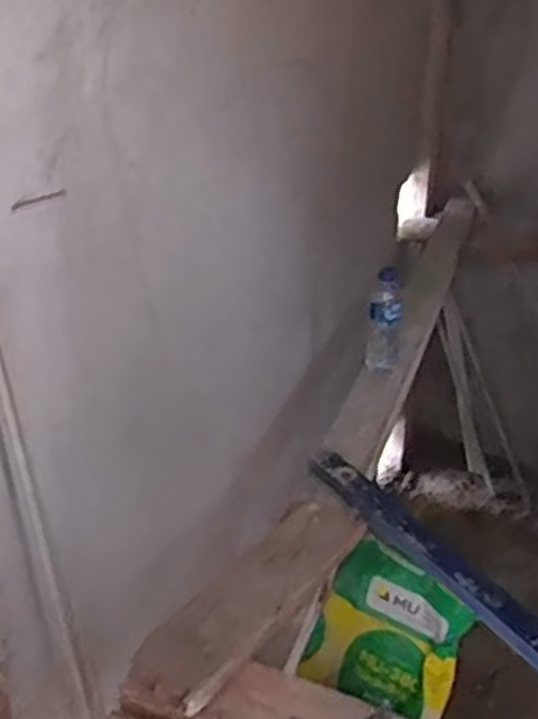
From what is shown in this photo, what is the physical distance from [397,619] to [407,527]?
85.5cm

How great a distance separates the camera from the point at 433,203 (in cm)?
268.9

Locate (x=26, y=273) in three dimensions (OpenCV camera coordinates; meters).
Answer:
(-0.238, -0.086, 0.751)

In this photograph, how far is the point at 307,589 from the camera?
1116 millimetres

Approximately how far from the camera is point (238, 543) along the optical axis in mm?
1423

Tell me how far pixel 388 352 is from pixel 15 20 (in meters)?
1.108

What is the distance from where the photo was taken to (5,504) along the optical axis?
2.725 ft

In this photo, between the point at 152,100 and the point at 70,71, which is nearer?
the point at 70,71

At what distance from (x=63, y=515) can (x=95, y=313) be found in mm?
237

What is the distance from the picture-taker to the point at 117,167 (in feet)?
2.839

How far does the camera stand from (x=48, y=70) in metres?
0.720

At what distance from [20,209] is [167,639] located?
498 mm

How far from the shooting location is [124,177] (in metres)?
0.882

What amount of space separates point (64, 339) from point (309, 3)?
3.424ft

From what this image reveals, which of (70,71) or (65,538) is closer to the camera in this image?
(70,71)

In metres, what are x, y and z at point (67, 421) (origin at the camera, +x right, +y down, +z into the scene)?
(-0.229, 0.066, 0.900)

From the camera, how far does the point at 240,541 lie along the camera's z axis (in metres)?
1.427

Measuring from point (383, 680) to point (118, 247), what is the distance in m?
1.418

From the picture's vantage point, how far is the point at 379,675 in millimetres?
1959

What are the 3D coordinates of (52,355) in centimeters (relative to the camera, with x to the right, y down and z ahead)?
(-23.3, -0.8, 83.6)
